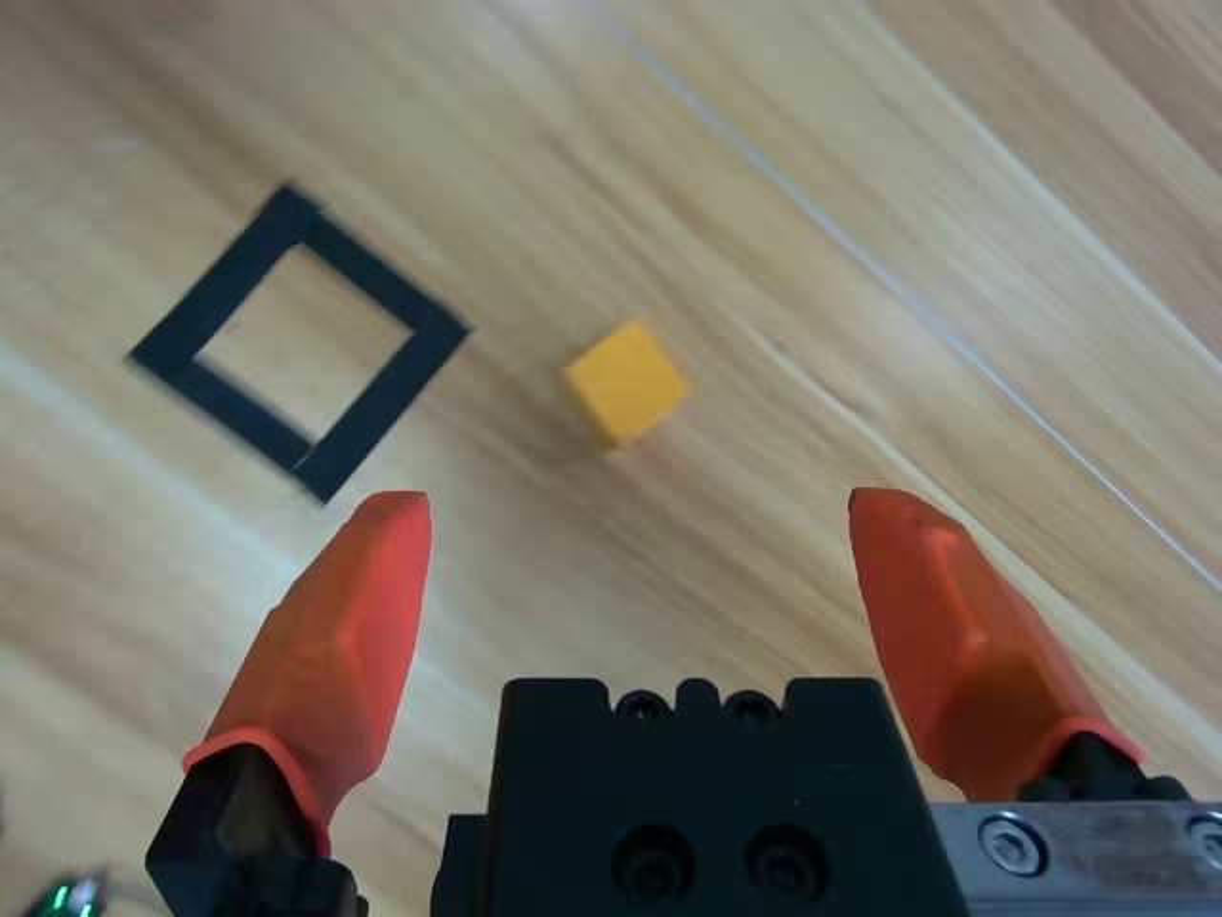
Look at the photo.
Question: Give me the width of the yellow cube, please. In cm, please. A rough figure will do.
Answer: 4

